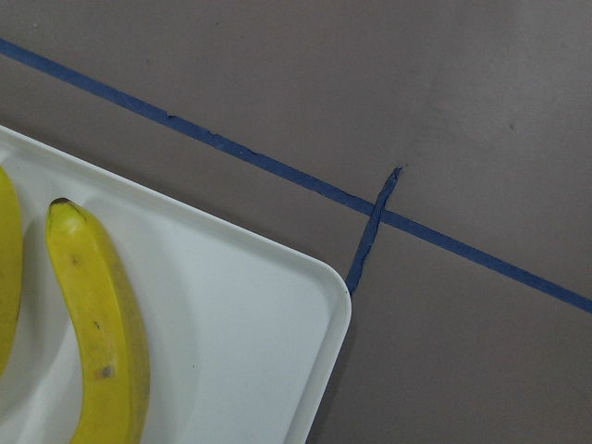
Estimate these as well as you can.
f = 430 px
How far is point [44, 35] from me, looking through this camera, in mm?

296 millimetres

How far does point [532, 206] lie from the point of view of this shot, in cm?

33.7 centimetres

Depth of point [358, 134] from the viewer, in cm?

32.2 centimetres

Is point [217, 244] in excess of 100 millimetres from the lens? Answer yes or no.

Yes

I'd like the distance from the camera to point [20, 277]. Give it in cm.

26.9 centimetres

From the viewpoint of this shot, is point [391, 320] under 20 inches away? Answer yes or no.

Yes

